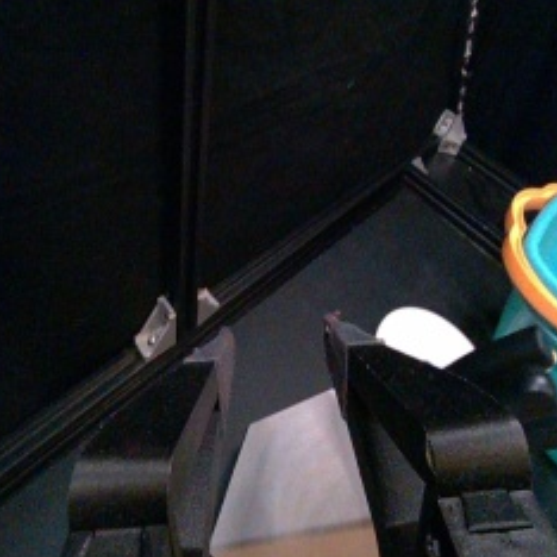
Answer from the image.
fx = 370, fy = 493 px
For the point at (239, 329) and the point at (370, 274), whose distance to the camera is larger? the point at (370, 274)
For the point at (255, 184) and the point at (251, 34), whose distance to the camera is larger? the point at (255, 184)
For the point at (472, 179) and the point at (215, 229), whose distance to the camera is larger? the point at (472, 179)
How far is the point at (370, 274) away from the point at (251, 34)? approx. 24.6cm
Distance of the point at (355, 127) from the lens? approx. 40.8cm
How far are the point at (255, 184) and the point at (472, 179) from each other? approx. 46.5cm
